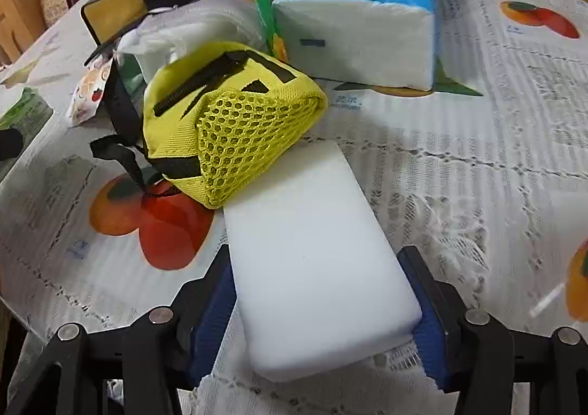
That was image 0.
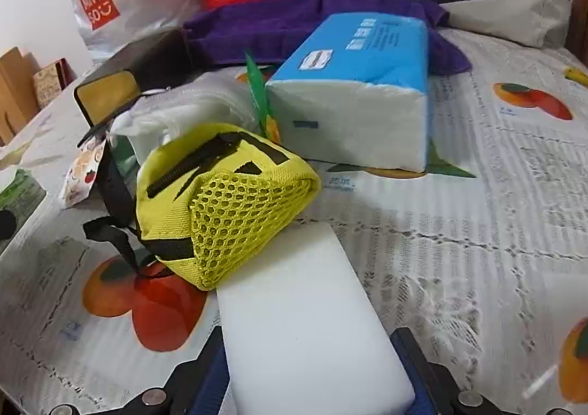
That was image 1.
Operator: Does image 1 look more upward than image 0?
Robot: yes
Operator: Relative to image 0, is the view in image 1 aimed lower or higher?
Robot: higher
